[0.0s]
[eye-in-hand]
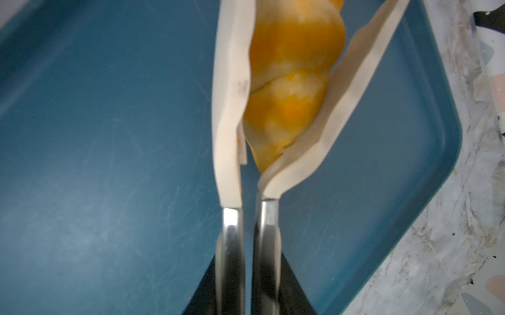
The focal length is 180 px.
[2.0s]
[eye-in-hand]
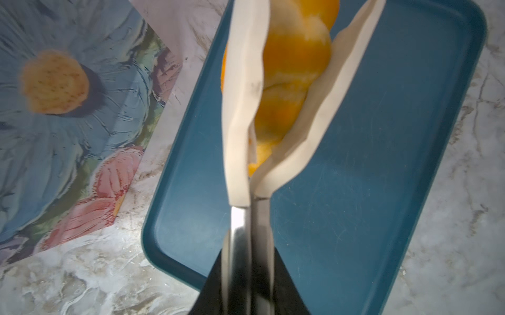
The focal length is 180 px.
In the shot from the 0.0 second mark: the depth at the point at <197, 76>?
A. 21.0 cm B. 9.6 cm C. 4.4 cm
B
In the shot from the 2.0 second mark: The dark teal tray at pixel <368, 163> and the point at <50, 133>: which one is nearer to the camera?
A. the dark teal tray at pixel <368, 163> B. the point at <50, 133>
B
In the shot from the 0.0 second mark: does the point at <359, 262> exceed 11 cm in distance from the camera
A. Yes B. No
A
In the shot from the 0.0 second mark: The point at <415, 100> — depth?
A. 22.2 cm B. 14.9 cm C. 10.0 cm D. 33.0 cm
B
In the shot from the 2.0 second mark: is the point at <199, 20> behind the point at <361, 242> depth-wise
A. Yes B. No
A
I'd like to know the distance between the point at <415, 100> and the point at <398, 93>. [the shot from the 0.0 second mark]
2.2 cm
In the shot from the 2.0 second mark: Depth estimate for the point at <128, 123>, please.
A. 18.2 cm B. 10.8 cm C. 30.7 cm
A
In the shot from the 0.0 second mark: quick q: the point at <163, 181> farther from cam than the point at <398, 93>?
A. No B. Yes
A
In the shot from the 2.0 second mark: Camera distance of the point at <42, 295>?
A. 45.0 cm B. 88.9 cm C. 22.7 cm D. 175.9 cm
C
